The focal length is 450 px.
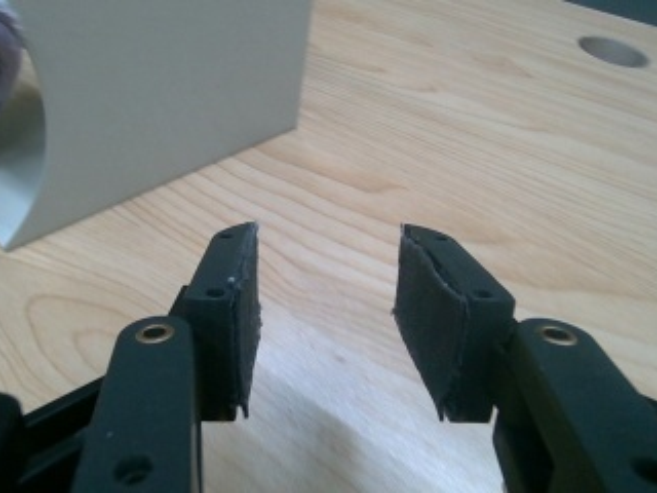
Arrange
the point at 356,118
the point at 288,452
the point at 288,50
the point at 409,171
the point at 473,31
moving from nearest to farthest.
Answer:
the point at 288,452, the point at 288,50, the point at 409,171, the point at 356,118, the point at 473,31

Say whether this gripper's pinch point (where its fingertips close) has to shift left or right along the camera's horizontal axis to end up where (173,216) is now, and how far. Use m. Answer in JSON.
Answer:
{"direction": "left", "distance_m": 0.059}

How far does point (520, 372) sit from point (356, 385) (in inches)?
2.94

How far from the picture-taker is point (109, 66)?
13.1 cm

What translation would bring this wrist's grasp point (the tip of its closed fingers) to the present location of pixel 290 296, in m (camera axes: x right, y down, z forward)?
(-0.013, 0.011, 0.040)

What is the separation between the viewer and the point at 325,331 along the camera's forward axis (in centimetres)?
14.6

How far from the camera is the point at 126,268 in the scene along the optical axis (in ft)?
0.488

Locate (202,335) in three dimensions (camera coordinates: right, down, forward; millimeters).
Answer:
(-20, 14, 69)

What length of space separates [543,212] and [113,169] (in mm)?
179

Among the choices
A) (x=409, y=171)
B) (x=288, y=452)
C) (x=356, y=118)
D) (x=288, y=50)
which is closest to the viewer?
(x=288, y=452)

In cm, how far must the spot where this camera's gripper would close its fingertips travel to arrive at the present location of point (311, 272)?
4.9

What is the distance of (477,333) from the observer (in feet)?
0.244

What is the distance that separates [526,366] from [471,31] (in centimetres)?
32.8

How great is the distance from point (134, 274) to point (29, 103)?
119 millimetres

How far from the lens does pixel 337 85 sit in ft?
0.830

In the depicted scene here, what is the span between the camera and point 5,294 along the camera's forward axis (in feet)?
0.441

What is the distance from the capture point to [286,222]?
0.575 ft

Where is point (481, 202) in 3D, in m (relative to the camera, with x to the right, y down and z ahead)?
(0.067, -0.019, 0.203)

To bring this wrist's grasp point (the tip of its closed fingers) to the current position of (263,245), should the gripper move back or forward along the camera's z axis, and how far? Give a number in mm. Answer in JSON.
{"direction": "forward", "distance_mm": 53}

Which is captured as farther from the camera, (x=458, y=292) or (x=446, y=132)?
(x=446, y=132)

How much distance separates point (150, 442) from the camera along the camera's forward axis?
45 millimetres

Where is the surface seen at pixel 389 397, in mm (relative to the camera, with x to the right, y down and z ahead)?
(18, 45, 134)

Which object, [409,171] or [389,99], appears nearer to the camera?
[409,171]

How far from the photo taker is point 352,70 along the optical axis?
0.875ft

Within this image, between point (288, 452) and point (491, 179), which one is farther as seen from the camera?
point (491, 179)

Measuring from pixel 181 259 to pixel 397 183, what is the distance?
10.0 cm

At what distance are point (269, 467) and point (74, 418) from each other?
67mm
